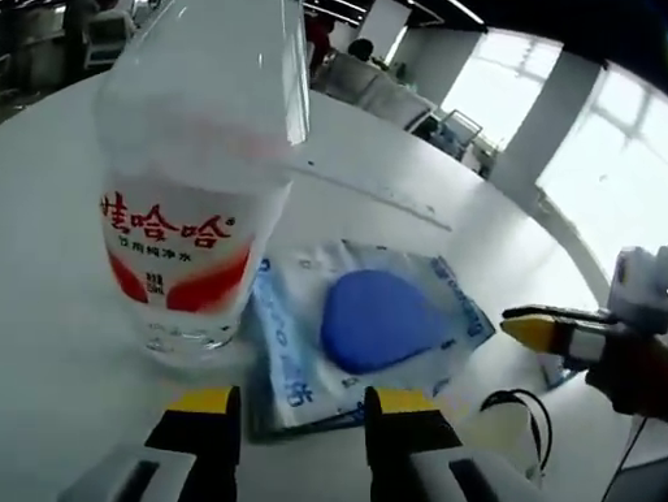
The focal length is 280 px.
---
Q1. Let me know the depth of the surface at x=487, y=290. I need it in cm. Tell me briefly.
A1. Approximately 29.4 cm.

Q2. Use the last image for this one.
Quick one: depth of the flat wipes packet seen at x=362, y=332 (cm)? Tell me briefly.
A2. Somewhere near 17.7 cm.

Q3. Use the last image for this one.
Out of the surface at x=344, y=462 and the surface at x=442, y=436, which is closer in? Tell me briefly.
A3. The surface at x=442, y=436 is closer to the camera.

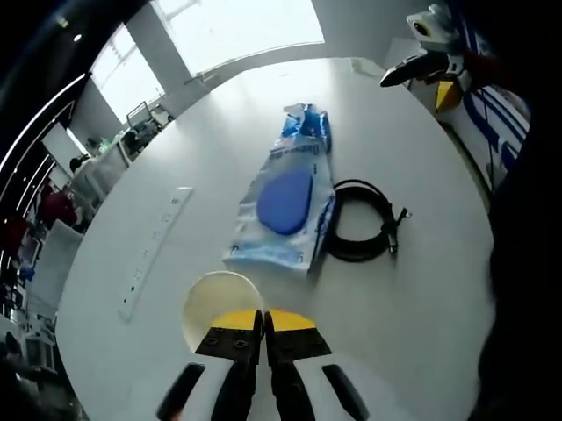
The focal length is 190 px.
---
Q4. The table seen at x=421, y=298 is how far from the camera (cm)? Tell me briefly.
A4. 14.8 cm.

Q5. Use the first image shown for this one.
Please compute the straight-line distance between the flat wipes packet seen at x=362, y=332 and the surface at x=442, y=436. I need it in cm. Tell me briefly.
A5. Roughly 11.1 cm in a straight line.

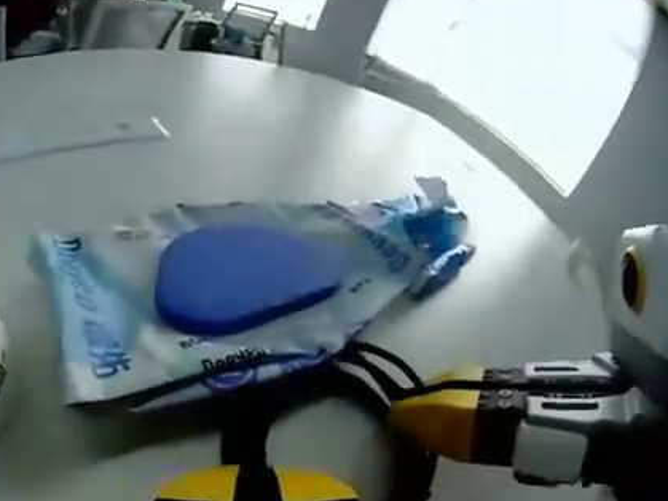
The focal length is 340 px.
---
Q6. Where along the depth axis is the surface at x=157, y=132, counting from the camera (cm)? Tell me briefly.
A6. Approximately 30.3 cm.

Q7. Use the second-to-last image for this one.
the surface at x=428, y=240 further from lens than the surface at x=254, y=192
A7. no

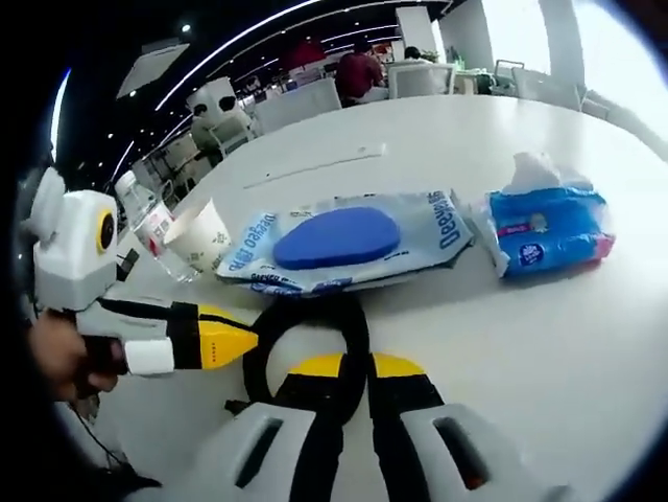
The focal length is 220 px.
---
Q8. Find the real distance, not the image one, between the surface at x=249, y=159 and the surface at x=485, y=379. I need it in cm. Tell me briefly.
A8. About 77.6 cm, straight-line.

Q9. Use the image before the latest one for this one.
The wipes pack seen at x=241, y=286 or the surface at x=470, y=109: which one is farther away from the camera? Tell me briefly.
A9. That's the surface at x=470, y=109.

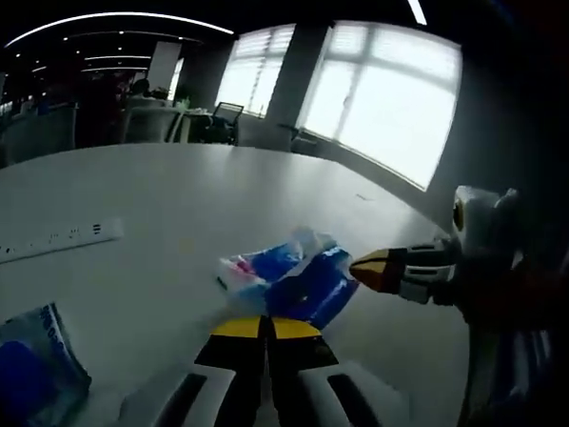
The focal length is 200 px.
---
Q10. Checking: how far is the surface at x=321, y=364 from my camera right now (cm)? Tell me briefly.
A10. Roughly 5.9 cm from the viewpoint.

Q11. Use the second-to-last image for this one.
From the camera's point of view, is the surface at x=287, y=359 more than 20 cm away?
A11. no

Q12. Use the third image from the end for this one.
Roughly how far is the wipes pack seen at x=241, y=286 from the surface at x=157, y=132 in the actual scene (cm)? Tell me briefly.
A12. Straight line: 23.5 cm.

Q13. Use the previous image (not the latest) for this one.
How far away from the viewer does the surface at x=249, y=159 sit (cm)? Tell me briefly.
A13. The surface at x=249, y=159 sits about 62.7 cm away.

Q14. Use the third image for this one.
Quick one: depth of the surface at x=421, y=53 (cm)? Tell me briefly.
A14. The camera is 224.1 cm from the surface at x=421, y=53.

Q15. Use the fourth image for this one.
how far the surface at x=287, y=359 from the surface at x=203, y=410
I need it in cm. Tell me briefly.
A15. 11.1 cm or so.

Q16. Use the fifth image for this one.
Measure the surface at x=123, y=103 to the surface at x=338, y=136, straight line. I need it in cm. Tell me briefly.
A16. It's about 232.4 cm.

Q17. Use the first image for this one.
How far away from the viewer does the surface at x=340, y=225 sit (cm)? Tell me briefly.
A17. It's 26.8 cm away.

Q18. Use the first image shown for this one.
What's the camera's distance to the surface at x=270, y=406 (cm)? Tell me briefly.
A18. The surface at x=270, y=406 sits about 13.4 cm away.

